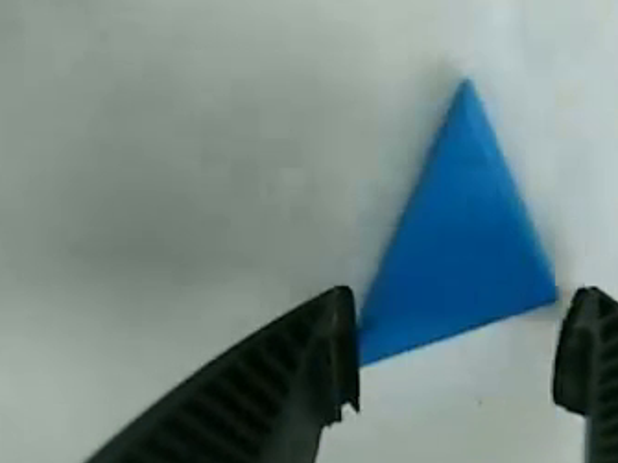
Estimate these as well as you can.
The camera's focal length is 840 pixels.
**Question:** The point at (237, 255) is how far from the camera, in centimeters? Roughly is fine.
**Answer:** 14 centimeters

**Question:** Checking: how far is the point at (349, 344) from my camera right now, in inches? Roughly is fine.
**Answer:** 5 inches

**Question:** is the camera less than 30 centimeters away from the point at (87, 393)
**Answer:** yes

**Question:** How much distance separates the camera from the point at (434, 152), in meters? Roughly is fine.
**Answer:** 0.12 meters

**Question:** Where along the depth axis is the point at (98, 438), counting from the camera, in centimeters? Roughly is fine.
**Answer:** 16 centimeters

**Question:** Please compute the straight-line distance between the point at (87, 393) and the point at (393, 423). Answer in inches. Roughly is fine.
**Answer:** 2 inches

